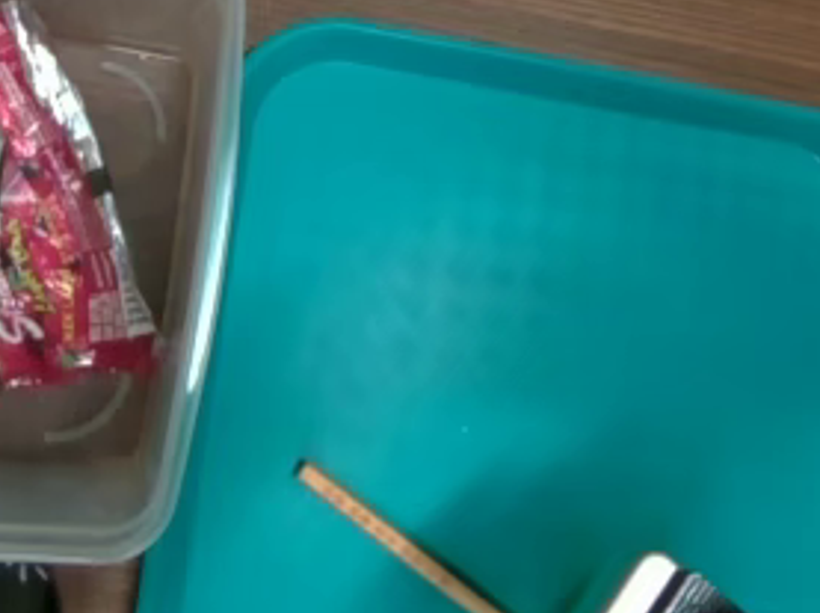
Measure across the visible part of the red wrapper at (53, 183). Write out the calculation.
Physical size ≈ 13.1 cm
Edges: (29, 13), (80, 374)
Size in pixels = √((80 − 29)² + (374 − 13)²) = 365 px
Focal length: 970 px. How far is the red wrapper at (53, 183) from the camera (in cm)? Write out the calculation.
Depth = focal length × physical size ÷ size in pixels = 970 × 13.1 ÷ 365 = 34.8 cm
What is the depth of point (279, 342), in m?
0.38
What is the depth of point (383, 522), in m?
0.38
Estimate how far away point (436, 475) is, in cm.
38.4
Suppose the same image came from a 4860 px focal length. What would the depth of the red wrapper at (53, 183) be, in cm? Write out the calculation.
Depth = focal length × physical size ÷ size in pixels = 4860 × 13.1 ÷ 365 = 174.4 cm
